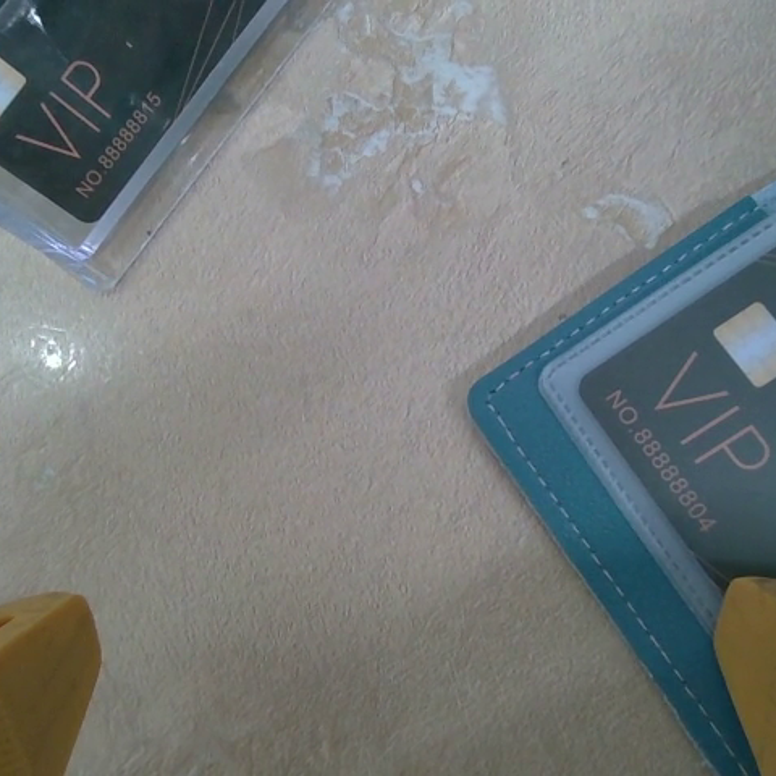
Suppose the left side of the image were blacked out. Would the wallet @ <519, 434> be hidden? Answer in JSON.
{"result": "no"}

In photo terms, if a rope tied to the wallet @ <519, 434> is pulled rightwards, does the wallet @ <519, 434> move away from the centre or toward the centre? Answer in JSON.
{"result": "away from the centre"}

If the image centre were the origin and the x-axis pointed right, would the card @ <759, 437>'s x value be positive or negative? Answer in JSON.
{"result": "positive"}

